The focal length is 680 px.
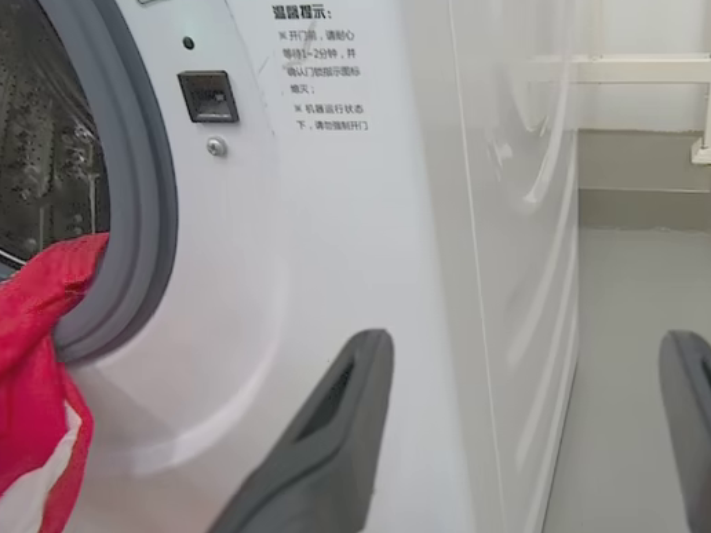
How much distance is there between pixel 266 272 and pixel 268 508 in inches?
11.03

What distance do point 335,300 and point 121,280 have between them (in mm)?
138

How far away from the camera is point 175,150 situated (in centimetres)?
34.5

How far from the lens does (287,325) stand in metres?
0.349

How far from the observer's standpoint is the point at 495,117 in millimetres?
367

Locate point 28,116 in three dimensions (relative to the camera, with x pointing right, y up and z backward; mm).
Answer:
(-334, 155, -793)

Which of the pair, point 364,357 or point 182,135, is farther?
point 182,135

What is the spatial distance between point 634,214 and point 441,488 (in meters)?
0.873

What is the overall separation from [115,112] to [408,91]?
5.92 inches

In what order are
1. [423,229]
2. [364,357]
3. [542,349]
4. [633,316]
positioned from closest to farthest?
[364,357] → [423,229] → [542,349] → [633,316]

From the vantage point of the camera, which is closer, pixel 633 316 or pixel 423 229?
pixel 423 229

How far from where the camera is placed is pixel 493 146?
1.219 feet

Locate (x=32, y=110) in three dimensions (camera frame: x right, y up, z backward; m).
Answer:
(-0.333, 0.162, -0.800)

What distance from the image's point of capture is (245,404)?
0.394 metres

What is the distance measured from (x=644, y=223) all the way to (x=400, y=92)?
0.967 m

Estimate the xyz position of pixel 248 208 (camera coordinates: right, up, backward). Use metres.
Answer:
(-0.050, 0.027, -0.343)

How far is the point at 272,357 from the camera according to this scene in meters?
0.364

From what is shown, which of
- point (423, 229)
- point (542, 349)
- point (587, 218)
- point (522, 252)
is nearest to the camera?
point (423, 229)

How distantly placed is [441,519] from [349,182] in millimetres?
214

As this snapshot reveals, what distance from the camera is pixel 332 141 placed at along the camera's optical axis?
0.929 ft

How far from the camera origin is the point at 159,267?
15.48 inches

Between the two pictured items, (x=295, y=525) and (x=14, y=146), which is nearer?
(x=295, y=525)

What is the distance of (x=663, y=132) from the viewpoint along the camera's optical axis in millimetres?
1250
